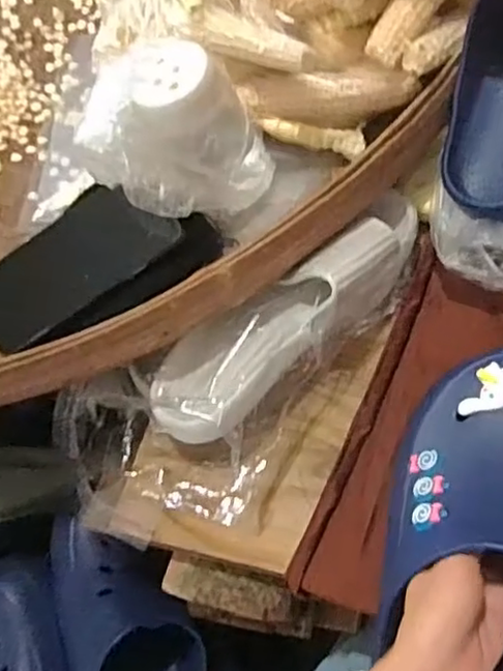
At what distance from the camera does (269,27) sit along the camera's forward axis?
19.59 inches

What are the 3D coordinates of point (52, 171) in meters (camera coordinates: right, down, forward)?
(-0.176, -0.152, 0.654)

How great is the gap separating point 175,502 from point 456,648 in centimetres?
23.7

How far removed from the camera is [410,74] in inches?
19.82

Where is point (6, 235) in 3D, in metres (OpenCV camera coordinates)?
(-0.210, -0.090, 0.639)

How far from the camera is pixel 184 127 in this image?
501 millimetres

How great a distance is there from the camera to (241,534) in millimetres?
515

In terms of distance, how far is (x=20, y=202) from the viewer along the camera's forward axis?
0.653m

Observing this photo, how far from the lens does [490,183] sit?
0.502m

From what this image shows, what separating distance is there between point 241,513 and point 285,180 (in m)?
0.274

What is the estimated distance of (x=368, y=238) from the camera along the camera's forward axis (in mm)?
510

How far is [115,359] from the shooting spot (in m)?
0.510

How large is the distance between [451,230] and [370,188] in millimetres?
75

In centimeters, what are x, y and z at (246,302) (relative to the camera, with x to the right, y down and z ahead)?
(0.1, -2.5, 51.4)

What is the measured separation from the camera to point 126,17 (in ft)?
2.127
